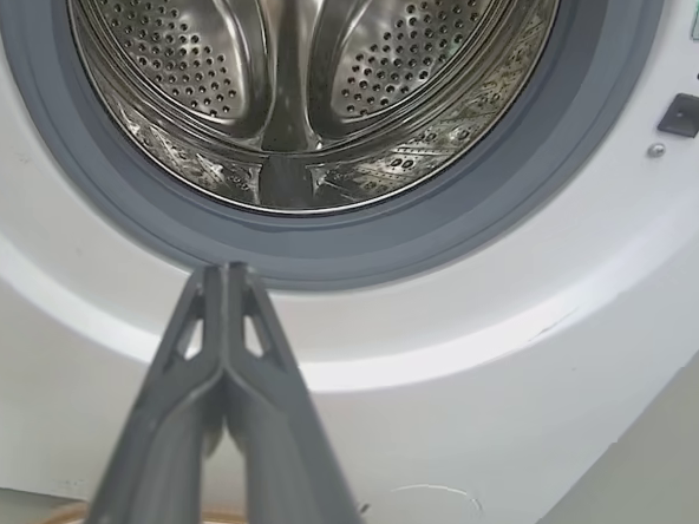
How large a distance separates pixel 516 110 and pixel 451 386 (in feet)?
0.654

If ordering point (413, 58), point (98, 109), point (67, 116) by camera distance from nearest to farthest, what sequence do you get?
point (67, 116) → point (98, 109) → point (413, 58)

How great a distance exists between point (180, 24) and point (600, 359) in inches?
21.50

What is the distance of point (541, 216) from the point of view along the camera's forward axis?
0.396 meters

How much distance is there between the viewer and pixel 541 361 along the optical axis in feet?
1.452

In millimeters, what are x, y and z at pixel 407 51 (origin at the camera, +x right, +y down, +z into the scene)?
(67, -249, 708)

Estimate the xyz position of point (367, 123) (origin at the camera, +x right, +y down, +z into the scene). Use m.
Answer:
(0.021, -0.175, 0.749)

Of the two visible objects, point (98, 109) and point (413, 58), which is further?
point (413, 58)

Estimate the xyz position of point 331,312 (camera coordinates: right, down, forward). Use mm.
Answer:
(-14, 36, 426)

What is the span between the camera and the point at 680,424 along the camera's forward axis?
3.011ft

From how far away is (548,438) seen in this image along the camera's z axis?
1.643ft

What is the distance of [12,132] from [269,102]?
0.432 m

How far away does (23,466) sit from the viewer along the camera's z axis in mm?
488

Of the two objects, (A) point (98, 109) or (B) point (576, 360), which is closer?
(A) point (98, 109)

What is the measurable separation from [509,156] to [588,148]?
0.144 feet

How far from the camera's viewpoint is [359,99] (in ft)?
2.413

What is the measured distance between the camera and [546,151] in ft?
1.199

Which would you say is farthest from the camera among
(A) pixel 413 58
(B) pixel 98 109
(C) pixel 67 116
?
(A) pixel 413 58

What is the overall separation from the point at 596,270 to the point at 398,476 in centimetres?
23.9

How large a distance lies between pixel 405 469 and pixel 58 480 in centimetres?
31.3

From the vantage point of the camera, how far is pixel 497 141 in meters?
0.405

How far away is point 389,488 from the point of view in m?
0.532

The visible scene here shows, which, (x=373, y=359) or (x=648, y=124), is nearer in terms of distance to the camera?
(x=648, y=124)
